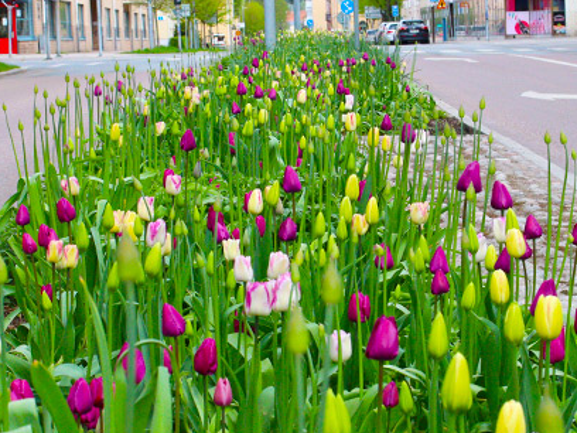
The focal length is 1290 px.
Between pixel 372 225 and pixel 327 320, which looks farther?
pixel 372 225

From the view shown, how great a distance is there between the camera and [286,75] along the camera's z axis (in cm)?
812

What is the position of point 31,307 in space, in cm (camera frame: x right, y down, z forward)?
(-61, 22, 306)

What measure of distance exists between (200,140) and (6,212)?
158cm

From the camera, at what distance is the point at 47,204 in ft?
14.1

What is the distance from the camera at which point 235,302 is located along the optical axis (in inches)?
111

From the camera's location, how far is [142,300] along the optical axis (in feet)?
7.73

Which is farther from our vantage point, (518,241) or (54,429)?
(518,241)

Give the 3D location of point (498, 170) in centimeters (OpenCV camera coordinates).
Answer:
(135, -30, 830)

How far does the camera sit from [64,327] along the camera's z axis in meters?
2.76

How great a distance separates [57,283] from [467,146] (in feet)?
22.5

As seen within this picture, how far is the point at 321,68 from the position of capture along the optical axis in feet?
34.8

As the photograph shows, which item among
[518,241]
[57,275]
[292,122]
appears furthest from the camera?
[292,122]

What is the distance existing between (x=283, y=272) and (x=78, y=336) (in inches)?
34.9

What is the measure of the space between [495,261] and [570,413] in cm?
33

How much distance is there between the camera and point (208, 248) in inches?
129

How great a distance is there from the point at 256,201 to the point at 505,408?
148cm

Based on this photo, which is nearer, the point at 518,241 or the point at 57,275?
the point at 518,241

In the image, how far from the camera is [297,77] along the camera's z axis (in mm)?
7930

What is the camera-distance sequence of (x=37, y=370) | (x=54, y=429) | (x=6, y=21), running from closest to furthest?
(x=37, y=370), (x=54, y=429), (x=6, y=21)

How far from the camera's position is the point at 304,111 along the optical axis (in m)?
6.08

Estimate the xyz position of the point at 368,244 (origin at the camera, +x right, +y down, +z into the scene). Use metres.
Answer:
(0.21, 0.07, 3.32)

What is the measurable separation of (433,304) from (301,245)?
1.12ft
